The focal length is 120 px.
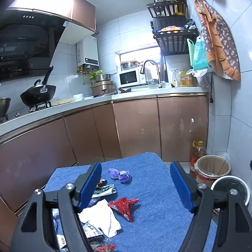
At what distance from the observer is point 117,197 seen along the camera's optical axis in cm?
36.0

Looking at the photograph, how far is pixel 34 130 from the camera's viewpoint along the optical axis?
47.4 cm

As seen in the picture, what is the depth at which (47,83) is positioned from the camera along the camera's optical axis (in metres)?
1.009

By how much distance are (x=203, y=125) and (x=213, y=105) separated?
0.760 ft

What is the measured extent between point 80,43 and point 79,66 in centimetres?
35.2

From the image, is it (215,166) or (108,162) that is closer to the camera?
(108,162)

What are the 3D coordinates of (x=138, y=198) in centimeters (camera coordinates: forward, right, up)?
(34.3, 3.8, -23.9)

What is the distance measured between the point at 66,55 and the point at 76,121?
3.482ft

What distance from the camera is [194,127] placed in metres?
0.922

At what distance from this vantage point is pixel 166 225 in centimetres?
21.6

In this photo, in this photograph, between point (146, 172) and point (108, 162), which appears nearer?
point (146, 172)

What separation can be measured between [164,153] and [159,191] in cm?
80.2

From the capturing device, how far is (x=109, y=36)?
1.494 m

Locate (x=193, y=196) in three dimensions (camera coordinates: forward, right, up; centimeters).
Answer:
(6.0, 4.5, -4.7)

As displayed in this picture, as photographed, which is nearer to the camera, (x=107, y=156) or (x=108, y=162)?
(x=108, y=162)

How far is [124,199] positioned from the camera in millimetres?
267

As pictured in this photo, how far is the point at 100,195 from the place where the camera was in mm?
338

